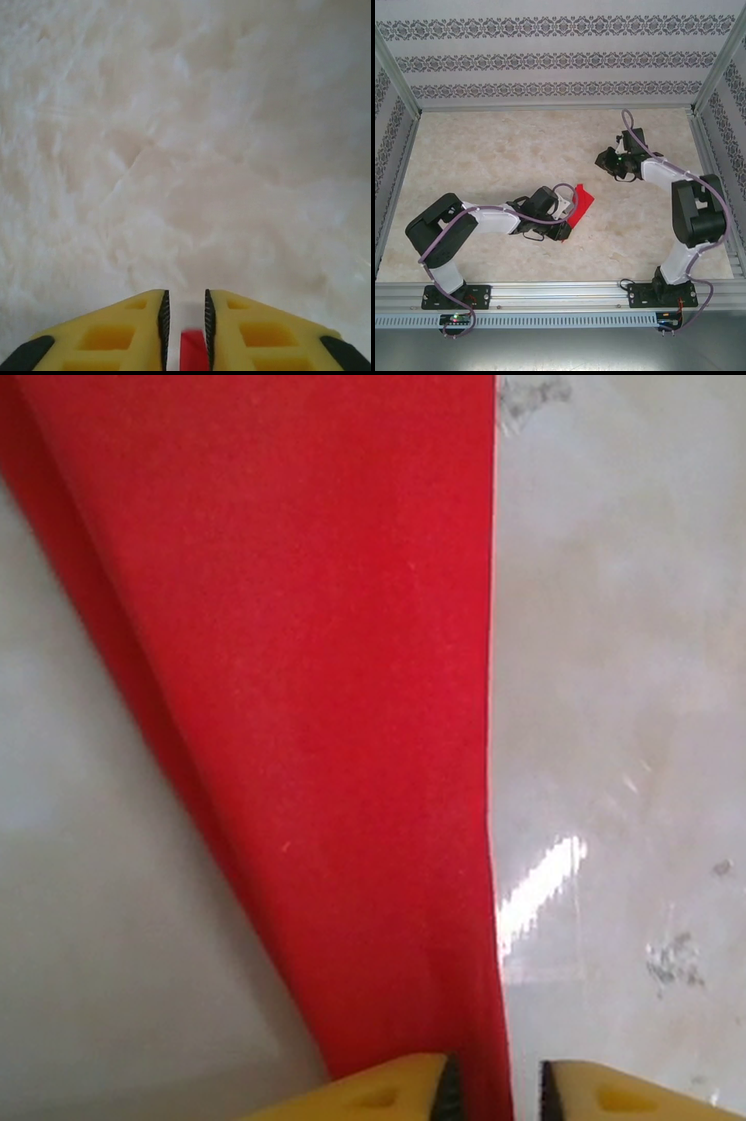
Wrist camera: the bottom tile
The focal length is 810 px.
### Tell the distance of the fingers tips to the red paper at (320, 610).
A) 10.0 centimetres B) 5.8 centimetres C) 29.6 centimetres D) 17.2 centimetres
B) 5.8 centimetres

